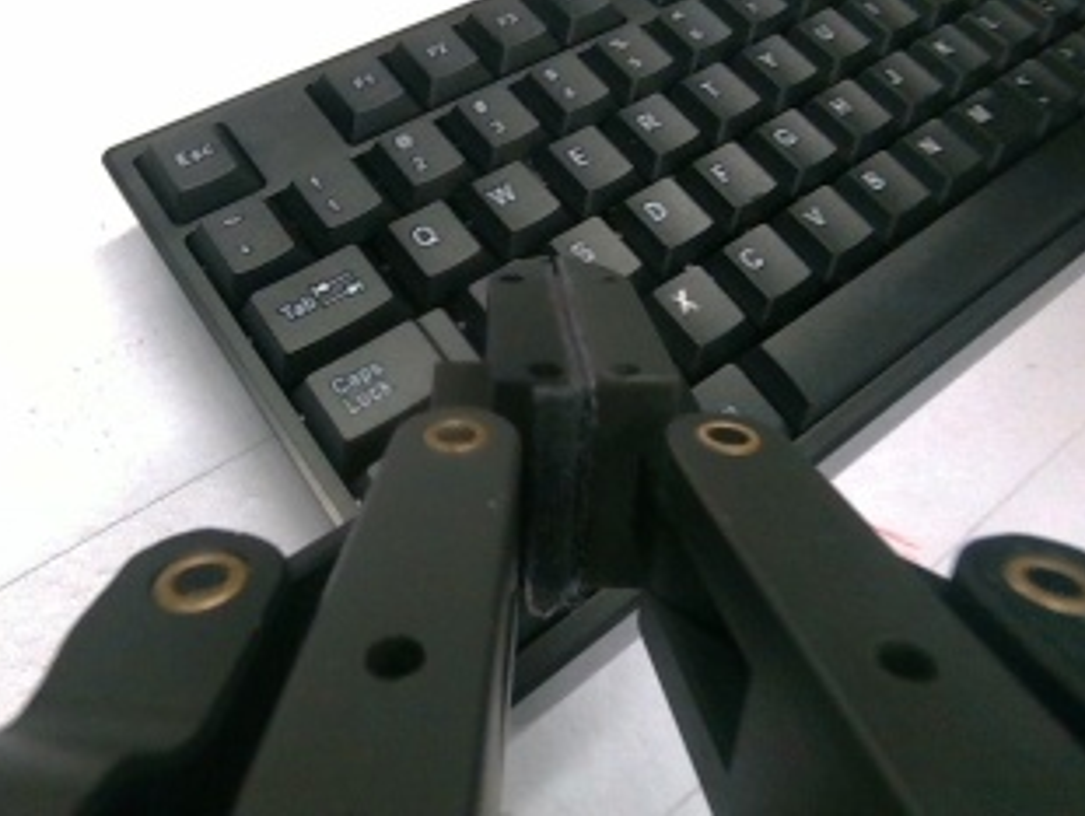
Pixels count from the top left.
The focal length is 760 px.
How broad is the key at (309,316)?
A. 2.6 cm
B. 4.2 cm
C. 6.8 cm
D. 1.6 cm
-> D
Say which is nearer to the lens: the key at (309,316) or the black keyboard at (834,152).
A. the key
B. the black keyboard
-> A
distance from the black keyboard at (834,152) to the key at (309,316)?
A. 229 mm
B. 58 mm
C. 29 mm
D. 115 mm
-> D
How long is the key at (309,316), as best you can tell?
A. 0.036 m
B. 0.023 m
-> B
